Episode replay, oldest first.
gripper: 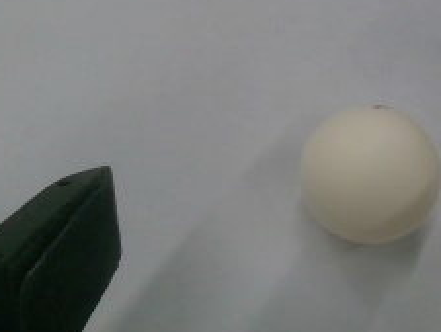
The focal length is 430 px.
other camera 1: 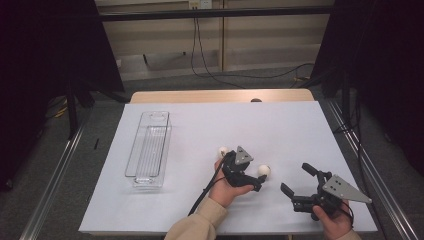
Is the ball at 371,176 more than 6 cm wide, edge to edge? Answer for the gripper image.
no
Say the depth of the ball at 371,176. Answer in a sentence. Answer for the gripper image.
In camera coordinates, the ball at 371,176 has a depth of 10.8 cm.
